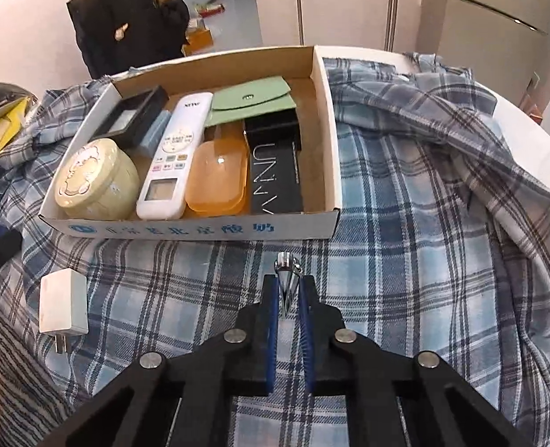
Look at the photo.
<question>Please report the distance between the lens and the spot at pixel <288, 242>. Give it in mm. Return JSON.</question>
<answer>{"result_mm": 177}</answer>
<question>Quick one: depth of the spot at pixel <342, 57>? Give it in mm. Return JSON.</question>
<answer>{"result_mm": 283}</answer>
<question>Let me know the depth of the spot at pixel <128, 97>. Give it in mm. Return JSON.</question>
<answer>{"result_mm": 238}</answer>
<question>camera to the spot at pixel <386, 373> distance pls
Give it in mm. Return JSON.</question>
<answer>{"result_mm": 61}</answer>
